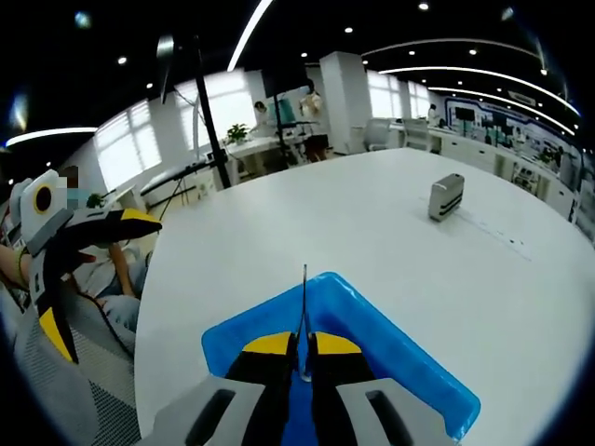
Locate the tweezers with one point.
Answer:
(304, 303)

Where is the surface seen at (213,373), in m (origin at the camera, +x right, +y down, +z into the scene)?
(-0.054, 0.095, 0.090)

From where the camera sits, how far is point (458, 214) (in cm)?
29.2

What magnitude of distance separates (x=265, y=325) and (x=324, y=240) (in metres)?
0.171

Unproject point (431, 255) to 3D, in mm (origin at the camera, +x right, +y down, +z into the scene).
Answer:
(182, 41, 220)

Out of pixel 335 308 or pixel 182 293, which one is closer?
pixel 335 308

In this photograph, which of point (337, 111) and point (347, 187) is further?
point (337, 111)

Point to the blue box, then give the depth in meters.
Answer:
(400, 367), 0.093 meters

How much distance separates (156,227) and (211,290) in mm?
116

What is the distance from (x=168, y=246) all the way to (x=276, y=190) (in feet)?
1.000

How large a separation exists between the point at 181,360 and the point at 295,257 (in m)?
0.197

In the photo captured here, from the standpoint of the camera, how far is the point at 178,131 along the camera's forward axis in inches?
120.49

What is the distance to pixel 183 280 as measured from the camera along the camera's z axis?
252 millimetres

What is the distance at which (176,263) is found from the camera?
0.961 feet

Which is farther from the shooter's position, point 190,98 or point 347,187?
point 190,98

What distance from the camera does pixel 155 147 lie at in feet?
9.701

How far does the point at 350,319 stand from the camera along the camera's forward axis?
14.1 cm

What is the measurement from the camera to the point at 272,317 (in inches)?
5.60

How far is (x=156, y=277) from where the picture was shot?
26.5 centimetres
